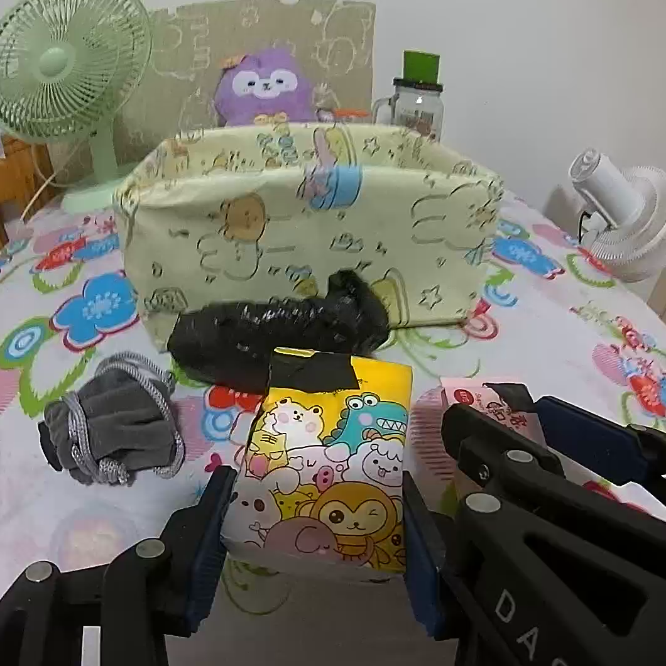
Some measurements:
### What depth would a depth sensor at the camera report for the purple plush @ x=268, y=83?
16.7 inches

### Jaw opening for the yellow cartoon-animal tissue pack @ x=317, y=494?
1.8 inches

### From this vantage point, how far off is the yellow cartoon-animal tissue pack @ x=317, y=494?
4.0 inches

